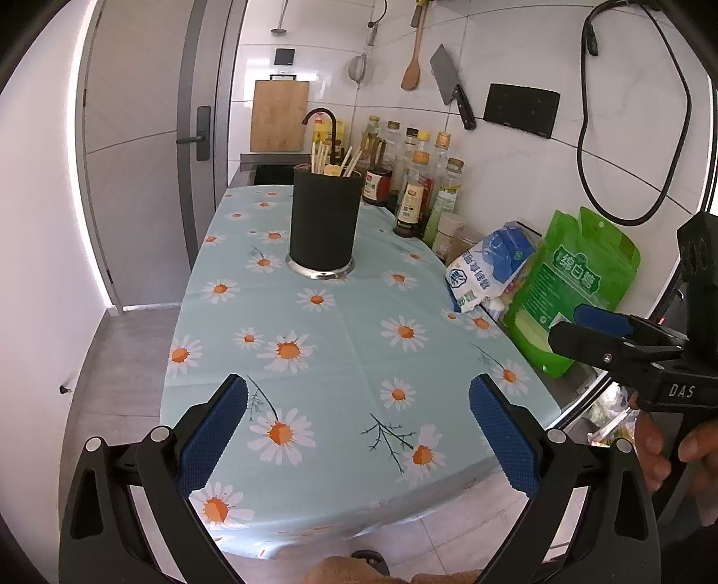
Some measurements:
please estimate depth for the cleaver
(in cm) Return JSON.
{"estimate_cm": 48.3}

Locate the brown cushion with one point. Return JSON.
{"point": null}

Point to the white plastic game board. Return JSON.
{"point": null}

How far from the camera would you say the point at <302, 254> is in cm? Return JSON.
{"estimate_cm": 42.8}

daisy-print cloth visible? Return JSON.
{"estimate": true}

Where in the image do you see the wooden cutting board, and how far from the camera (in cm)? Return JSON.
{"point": [278, 116], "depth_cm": 102.7}

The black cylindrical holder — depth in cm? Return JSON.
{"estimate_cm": 38.7}

